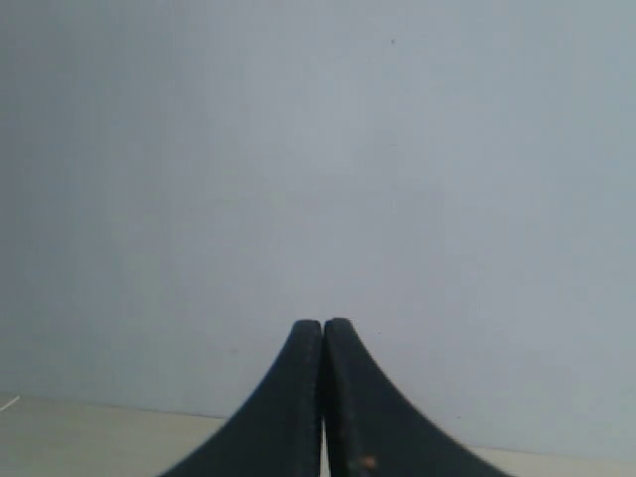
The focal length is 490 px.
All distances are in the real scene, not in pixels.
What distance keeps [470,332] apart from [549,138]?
252 millimetres

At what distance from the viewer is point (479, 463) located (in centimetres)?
6.3

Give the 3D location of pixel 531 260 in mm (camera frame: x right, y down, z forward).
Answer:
(245, 47, 562)

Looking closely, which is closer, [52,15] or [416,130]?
[416,130]

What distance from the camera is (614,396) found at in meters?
0.580

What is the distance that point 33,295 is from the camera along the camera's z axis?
2.871ft

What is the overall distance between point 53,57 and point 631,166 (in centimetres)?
73.3

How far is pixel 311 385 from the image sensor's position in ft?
0.283

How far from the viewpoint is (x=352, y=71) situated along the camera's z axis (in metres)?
0.559

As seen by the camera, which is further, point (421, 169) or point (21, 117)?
point (21, 117)

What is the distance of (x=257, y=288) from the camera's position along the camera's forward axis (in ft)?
2.315

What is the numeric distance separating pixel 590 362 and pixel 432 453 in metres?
0.611

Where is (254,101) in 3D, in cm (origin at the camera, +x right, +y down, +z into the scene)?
(-7.6, -14.6, 61.1)

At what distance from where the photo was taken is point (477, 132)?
537 mm

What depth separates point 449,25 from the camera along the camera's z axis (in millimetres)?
512

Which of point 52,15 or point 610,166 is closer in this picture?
point 610,166

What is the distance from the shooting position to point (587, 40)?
0.476 metres

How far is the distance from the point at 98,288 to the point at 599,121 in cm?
74.9

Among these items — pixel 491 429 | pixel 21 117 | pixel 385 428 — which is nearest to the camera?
pixel 385 428

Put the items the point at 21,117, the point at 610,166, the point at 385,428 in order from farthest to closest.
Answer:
1. the point at 21,117
2. the point at 610,166
3. the point at 385,428

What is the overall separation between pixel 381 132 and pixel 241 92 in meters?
0.182

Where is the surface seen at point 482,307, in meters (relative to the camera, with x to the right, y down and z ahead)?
(0.203, 0.107, 0.600)

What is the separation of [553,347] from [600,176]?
21.1 centimetres
